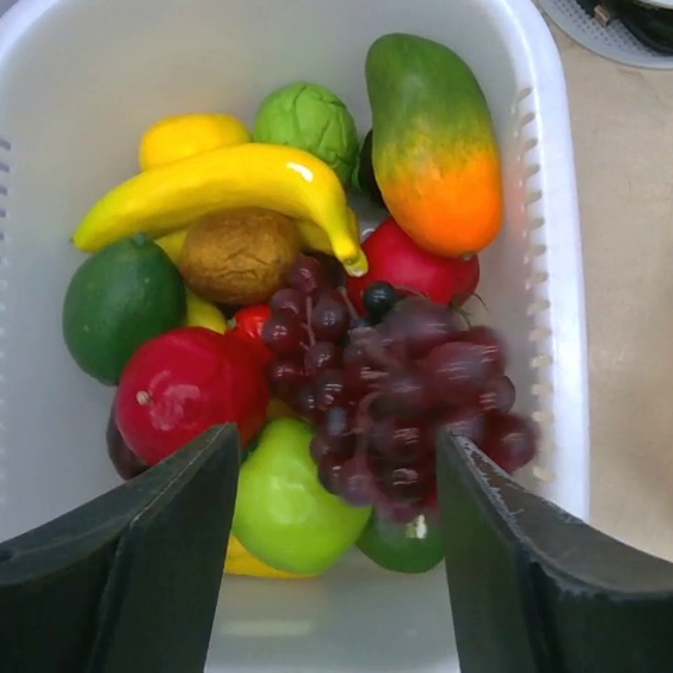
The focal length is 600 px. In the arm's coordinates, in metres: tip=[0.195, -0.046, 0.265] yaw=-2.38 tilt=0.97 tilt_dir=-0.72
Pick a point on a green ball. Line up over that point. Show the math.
Green ball: at (303, 115)
Where the gripper would land: (376, 432)
Error right in the picture ≈ -0.052 m
Error up in the picture ≈ 0.181 m
Picture right, in the arm's axes = (cos(yaw), sin(yaw)) = (cos(-2.38), sin(-2.38)) = (-0.724, -0.690)
Picture up, in the arm's axes = (-sin(yaw), cos(yaw)) = (0.690, -0.724)
Move = error right * picture right + error up * picture up = -0.052 * (-0.724, -0.690) + 0.181 * (0.690, -0.724) = (0.163, -0.095) m
Target = tip + move = (0.195, -0.046) + (0.163, -0.095) = (0.358, -0.141) m
Distance to move = sqrt(0.163^2 + (-0.095)^2) = 0.189 m
Already lined up (within 0.02 m)? 0.189 >= 0.02, so no
